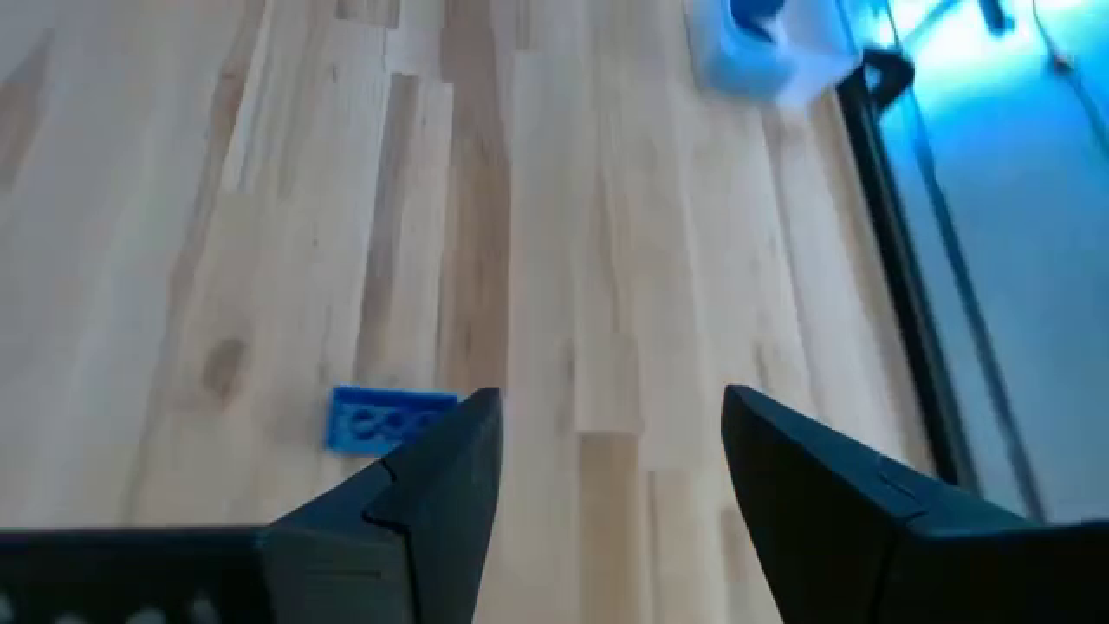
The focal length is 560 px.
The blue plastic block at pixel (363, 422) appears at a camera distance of 11 in.
